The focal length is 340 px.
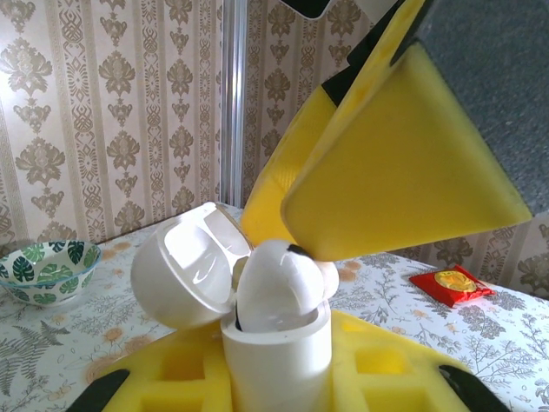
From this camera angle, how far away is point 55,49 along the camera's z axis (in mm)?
500

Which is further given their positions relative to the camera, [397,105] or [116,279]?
[116,279]

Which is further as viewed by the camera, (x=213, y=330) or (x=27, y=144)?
(x=27, y=144)

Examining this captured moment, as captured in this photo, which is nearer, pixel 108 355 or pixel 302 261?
pixel 302 261

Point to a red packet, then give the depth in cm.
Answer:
(453, 285), 52.2 cm

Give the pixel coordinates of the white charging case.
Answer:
[276,348]

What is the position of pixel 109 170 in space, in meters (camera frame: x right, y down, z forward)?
(-0.301, -0.064, 0.618)

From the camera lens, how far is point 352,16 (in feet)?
2.10

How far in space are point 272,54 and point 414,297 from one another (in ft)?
1.89

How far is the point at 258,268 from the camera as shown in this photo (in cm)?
6.2

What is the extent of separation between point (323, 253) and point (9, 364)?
0.43 meters

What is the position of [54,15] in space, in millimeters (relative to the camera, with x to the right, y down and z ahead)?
(-319, -277, 489)

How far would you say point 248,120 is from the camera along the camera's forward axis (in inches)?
32.70

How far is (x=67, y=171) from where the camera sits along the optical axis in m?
0.56

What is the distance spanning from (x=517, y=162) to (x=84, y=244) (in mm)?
553

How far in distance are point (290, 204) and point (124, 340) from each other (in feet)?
1.33

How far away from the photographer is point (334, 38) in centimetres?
66.8

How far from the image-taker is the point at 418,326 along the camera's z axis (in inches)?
17.84

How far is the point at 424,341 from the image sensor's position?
1.397 feet
